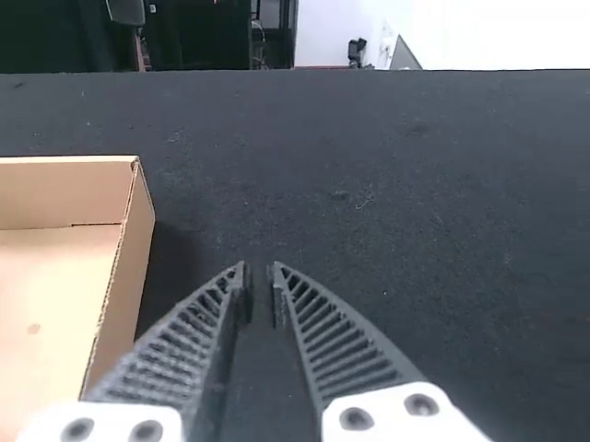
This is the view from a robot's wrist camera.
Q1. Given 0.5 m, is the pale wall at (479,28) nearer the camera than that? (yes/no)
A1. no

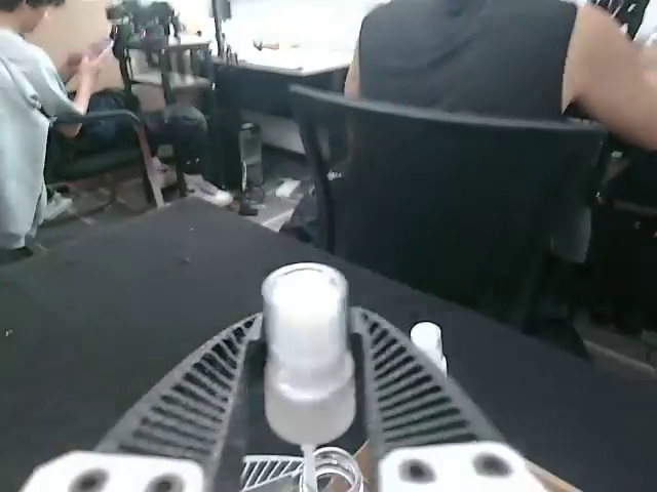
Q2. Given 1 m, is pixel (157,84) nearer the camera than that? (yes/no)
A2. no

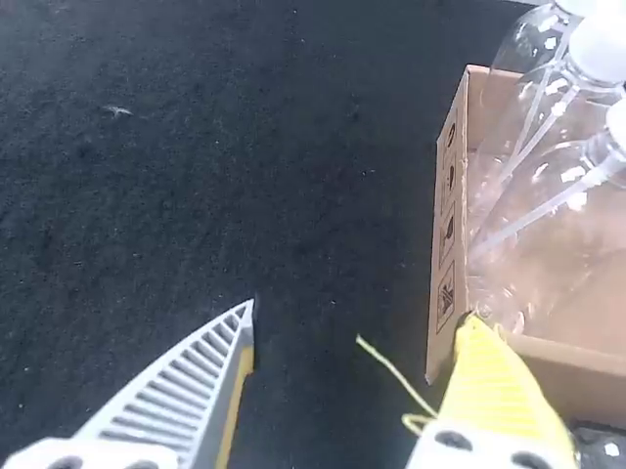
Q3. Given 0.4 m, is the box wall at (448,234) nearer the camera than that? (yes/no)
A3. yes

